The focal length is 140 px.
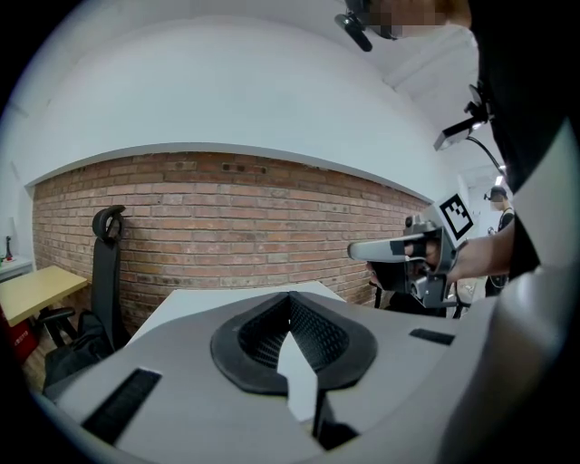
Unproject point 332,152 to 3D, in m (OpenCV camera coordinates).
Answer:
(0.231, -0.418, 0.663)

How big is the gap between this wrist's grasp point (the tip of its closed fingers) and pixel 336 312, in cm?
4.1

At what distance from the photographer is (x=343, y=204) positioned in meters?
0.86

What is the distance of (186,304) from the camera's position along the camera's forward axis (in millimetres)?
449

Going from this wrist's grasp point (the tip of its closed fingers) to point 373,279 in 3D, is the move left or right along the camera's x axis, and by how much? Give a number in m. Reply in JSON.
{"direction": "right", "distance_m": 0.132}

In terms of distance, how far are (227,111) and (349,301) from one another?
1381 millimetres

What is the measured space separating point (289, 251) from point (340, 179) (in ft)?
1.89

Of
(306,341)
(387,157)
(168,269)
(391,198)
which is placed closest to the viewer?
(306,341)

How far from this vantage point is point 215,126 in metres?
0.47

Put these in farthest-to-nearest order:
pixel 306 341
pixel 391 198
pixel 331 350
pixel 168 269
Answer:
pixel 391 198 → pixel 168 269 → pixel 306 341 → pixel 331 350

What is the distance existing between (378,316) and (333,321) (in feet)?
0.09

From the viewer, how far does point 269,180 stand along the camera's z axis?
0.70m

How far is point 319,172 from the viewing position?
0.80 metres

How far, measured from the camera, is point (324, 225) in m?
0.82

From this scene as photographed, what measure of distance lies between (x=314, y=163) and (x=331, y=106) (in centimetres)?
42.5

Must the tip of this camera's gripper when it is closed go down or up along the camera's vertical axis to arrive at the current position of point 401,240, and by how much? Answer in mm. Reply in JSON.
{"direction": "up", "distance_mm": 40}

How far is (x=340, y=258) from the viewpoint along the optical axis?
86.6 cm

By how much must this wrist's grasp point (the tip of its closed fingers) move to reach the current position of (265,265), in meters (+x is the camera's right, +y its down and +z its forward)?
(-0.136, 0.132, 0.595)

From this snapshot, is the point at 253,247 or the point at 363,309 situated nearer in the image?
the point at 363,309

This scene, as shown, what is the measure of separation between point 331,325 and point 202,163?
79.2 centimetres

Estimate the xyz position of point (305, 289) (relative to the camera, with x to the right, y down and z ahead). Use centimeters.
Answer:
(9.0, 32.3, 70.4)

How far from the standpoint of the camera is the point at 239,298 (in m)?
0.58

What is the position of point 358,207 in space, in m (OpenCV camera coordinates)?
(0.494, -0.159, 0.912)

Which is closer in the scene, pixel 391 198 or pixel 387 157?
pixel 387 157

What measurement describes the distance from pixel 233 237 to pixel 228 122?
0.54m

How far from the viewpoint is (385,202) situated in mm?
1027

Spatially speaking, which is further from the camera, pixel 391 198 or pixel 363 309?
pixel 391 198
